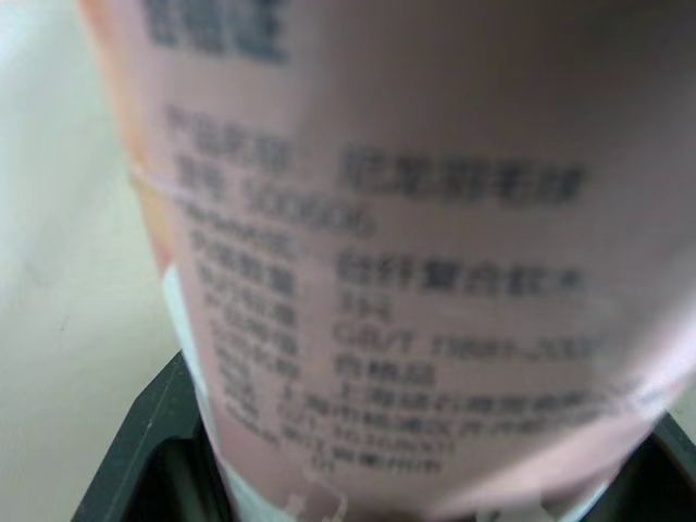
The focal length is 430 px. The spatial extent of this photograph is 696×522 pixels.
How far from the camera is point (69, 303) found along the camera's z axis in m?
0.106

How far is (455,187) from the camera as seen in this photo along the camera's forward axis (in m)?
0.041

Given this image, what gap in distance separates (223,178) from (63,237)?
89 millimetres

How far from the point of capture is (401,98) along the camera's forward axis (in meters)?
0.039

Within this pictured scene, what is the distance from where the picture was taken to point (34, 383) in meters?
0.097

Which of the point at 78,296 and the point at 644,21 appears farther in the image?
the point at 78,296

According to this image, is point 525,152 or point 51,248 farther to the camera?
point 51,248

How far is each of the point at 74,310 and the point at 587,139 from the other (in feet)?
0.374

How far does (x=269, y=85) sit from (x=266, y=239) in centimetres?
1.6

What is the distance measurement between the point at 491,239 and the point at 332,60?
0.023 m

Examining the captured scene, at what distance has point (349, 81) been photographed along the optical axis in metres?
0.040

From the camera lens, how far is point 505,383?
4.9cm

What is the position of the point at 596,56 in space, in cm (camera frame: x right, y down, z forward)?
(2.2, -1.8, 3.7)

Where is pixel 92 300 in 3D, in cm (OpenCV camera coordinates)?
(-6.4, 1.0, 10.7)

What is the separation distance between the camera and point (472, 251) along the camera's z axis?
1.70 inches

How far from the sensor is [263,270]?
49 millimetres

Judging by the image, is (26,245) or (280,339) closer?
(280,339)

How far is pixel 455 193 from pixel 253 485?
50mm

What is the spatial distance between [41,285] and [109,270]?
1.6 cm

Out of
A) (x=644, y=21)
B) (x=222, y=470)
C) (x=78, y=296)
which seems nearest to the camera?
(x=644, y=21)

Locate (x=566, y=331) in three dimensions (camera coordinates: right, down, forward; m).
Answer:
(0.024, 0.008, 0.047)

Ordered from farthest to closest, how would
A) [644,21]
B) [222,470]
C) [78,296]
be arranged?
[78,296] > [222,470] > [644,21]

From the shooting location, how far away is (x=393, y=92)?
1.55 inches
